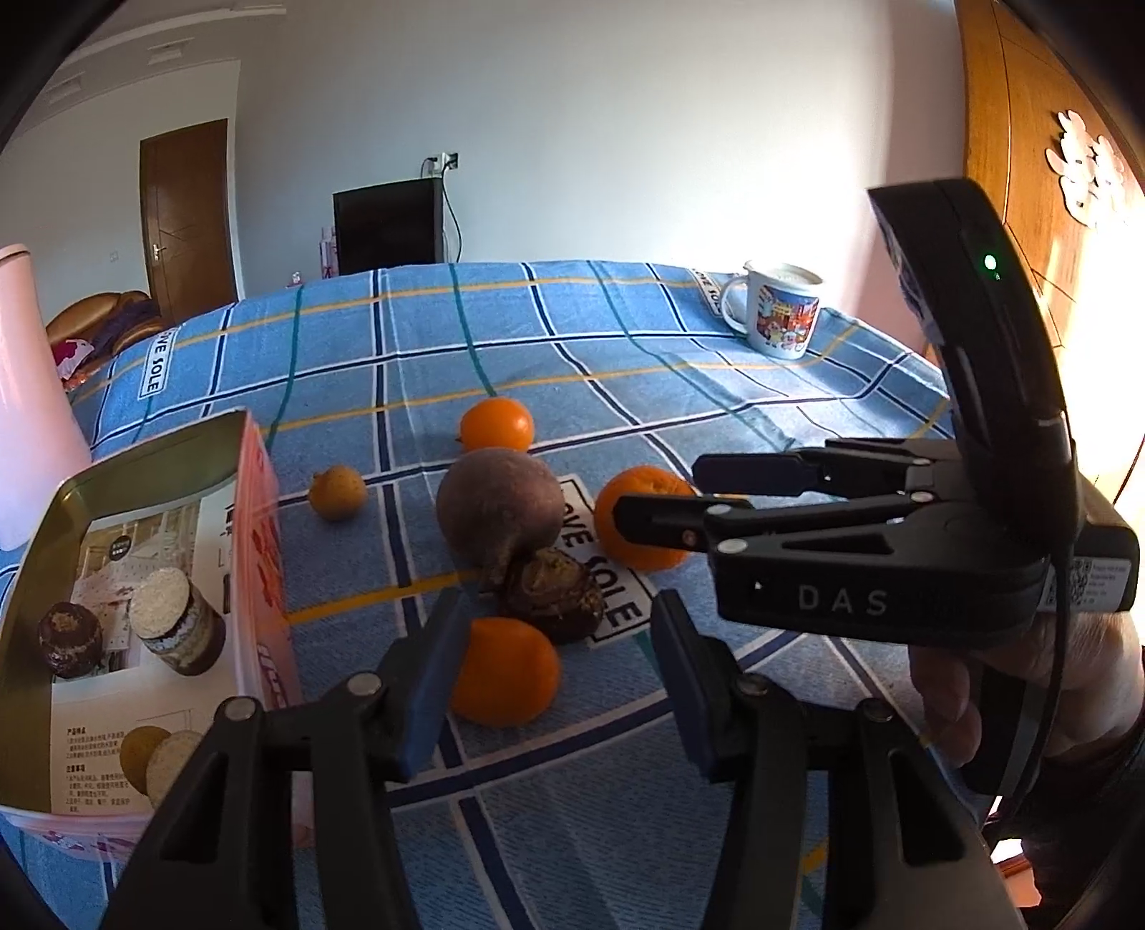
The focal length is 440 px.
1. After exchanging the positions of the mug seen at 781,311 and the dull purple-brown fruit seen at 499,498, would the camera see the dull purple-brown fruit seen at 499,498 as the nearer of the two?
no
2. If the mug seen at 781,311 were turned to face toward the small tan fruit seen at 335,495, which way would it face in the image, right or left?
left
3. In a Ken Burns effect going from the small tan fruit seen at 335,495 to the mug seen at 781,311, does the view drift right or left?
right
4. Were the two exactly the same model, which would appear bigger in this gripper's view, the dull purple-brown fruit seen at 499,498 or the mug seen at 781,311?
the dull purple-brown fruit
